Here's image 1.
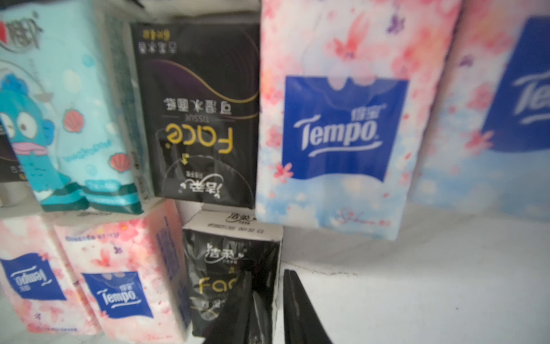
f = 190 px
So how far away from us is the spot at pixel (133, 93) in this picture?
Approx. 2.9 in

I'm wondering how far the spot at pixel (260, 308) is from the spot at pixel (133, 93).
Approx. 3.5 in

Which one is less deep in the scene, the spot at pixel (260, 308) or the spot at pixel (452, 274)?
The spot at pixel (260, 308)

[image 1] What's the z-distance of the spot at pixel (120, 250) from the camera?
Approx. 3.5 in

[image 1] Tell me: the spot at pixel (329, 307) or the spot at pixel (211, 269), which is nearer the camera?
The spot at pixel (211, 269)

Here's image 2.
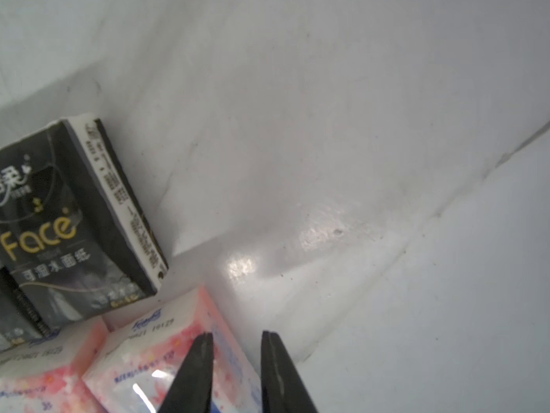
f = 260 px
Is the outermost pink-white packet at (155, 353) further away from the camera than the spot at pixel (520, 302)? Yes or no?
No

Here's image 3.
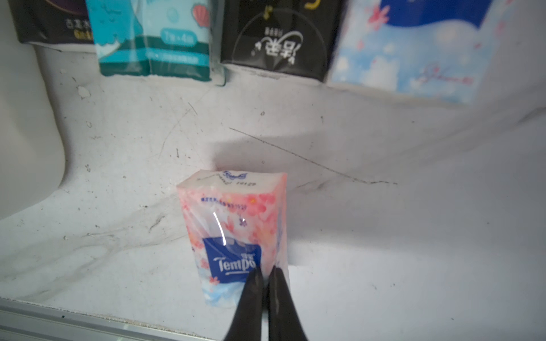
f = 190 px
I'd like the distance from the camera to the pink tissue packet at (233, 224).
Approx. 3.3 in

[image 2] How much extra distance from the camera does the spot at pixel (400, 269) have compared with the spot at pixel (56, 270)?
Approx. 1.6 in

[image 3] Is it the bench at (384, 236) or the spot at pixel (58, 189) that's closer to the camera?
The bench at (384, 236)

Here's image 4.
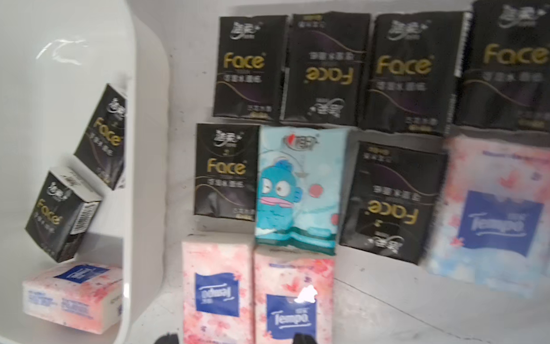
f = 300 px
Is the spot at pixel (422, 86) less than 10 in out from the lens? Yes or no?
Yes

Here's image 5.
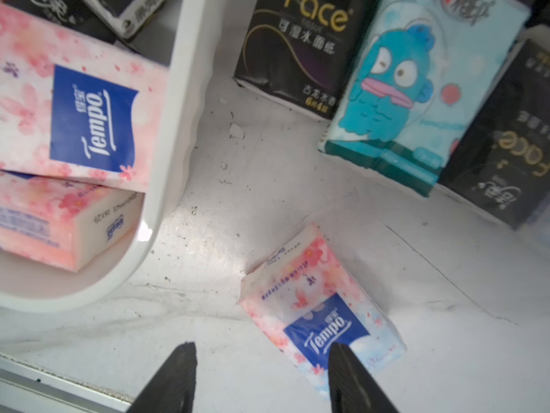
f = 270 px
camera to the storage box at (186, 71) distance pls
Approx. 2.8 in

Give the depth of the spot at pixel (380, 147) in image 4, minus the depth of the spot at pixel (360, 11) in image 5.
3.0 in

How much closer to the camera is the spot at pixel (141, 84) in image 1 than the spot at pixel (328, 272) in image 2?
1.8 in

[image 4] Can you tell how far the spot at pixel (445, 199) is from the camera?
Approx. 7.0 in

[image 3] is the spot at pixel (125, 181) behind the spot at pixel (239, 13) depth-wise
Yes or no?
Yes

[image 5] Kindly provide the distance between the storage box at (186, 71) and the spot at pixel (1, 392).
Approx. 9.9 in

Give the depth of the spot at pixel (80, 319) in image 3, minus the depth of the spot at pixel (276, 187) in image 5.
1.5 in

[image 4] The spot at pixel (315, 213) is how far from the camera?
Approx. 7.4 in

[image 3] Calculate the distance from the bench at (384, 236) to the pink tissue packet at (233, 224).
Approx. 3.7 in

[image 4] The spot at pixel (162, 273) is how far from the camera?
Approx. 9.1 in

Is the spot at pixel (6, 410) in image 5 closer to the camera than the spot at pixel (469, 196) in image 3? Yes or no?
No

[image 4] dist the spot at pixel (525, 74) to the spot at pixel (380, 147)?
Approx. 2.9 in

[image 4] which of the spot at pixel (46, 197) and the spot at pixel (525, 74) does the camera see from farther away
The spot at pixel (46, 197)

